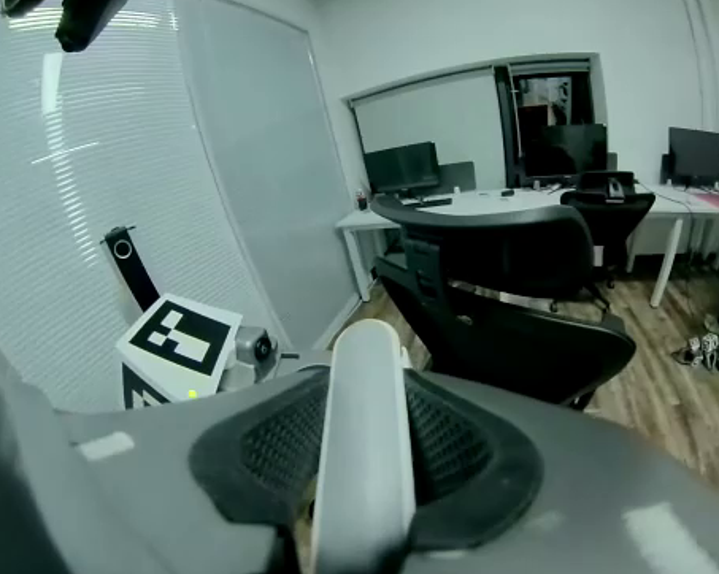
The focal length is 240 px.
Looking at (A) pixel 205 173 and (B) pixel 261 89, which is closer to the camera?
(A) pixel 205 173

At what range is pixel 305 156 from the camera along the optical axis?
4.900 ft

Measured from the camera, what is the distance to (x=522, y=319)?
0.28 m

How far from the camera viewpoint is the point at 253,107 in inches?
41.46

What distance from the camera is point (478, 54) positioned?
118.6cm

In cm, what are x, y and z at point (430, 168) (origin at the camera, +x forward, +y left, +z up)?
(166.0, -55.6, 90.4)

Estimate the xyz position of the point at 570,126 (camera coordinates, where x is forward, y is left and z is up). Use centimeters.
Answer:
(107.0, -144.4, 104.1)

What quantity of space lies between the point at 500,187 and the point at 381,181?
108.3cm

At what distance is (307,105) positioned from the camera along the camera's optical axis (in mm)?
1434

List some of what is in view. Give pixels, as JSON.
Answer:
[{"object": "thicker white tube", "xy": [367, 378]}]

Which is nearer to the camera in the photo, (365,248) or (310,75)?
(310,75)

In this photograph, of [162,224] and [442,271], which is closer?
[442,271]

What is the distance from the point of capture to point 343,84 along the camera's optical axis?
1.69 m

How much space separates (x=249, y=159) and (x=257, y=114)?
290 millimetres

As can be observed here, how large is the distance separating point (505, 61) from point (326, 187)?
176.5 cm

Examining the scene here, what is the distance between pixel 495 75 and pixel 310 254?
6.775ft

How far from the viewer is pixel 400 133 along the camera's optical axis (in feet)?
6.23

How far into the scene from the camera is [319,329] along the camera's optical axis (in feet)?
5.83
